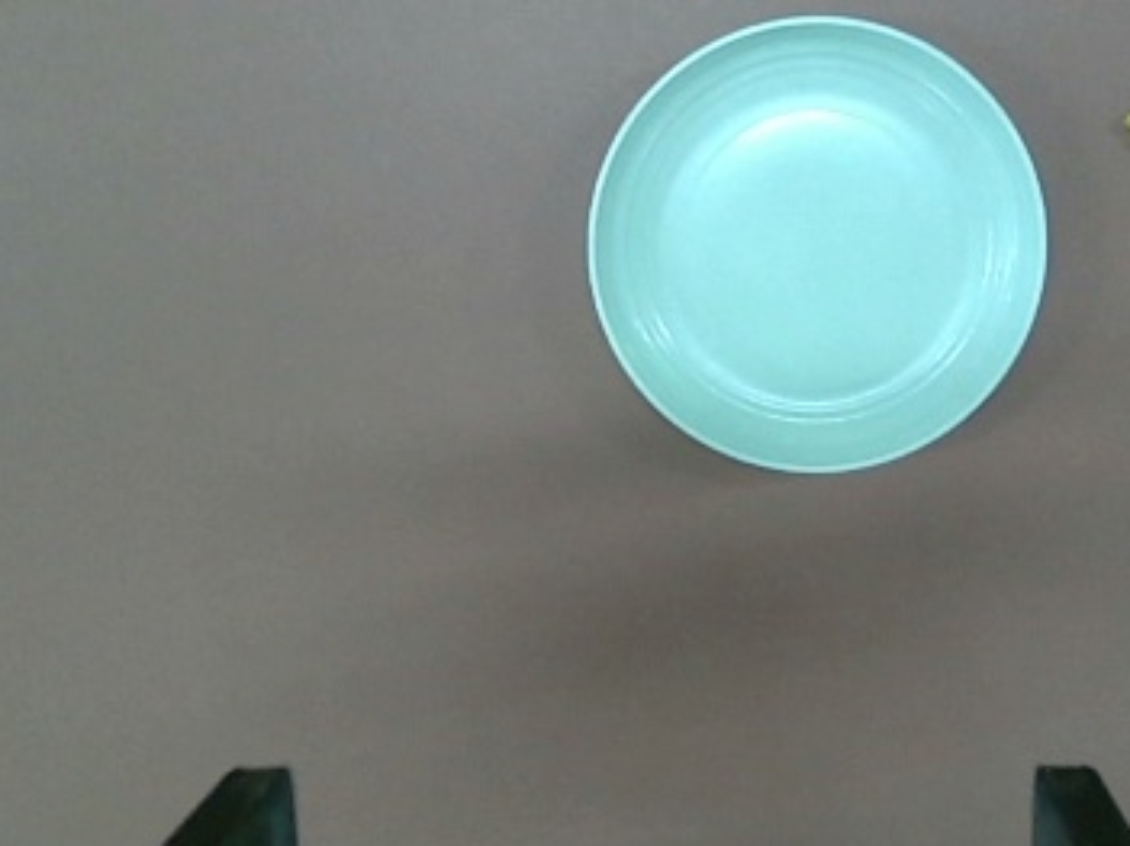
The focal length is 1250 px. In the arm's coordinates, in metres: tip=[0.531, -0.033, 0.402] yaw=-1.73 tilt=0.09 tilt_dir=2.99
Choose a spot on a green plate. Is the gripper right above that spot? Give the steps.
Green plate: pixel (819, 204)
Going straight down, the gripper lands at: (723, 299)
Offset right in the picture ≈ 0.043 m
Offset up in the picture ≈ 0.042 m
Picture right, in the arm's axes = (cos(yaw), sin(yaw)) = (cos(-1.73), sin(-1.73)) = (-0.159, -0.987)
Picture up, in the arm's axes = (-sin(yaw), cos(yaw)) = (0.987, -0.159)
Move = offset right * picture right + offset up * picture up = 0.043 * (-0.159, -0.987) + 0.042 * (0.987, -0.159) = (0.035, -0.049) m
Goal = tip + move = (0.531, -0.033) + (0.035, -0.049) = (0.566, -0.082) m
Length of the move = sqrt(0.035^2 + (-0.049)^2) = 0.060 m
Lined up (within 0.02 m)? 0.060 >= 0.02, so no
